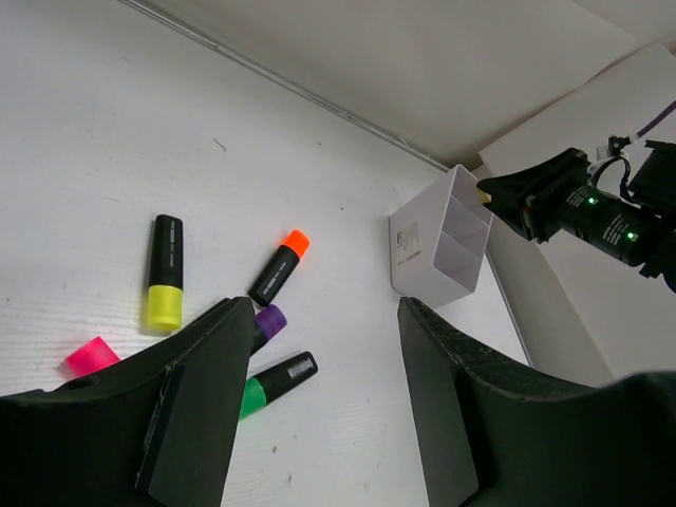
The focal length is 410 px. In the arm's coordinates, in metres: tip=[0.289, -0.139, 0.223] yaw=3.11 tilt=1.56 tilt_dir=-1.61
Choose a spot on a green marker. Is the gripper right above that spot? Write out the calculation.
Green marker: at (273, 382)
Going straight down, the gripper lands at: (126, 434)
Error right in the image ≈ 0.102 m
Error up in the image ≈ 0.059 m
Image right, in the arm's axes = (cos(yaw), sin(yaw)) = (cos(3.11), sin(3.11)) = (-1.000, 0.032)
Image up, in the arm's axes = (-sin(yaw), cos(yaw)) = (-0.032, -1.000)
Move = error right * image right + error up * image up = 0.102 * (-1.000, 0.032) + 0.059 * (-0.032, -1.000) = (-0.104, -0.056) m
New position = tip + move = (0.289, -0.139) + (-0.104, -0.056) = (0.185, -0.195) m
Distance to move = sqrt((-0.104)^2 + (-0.056)^2) = 0.118 m
Lined up (within 0.02 m)? 0.118 >= 0.02, so no
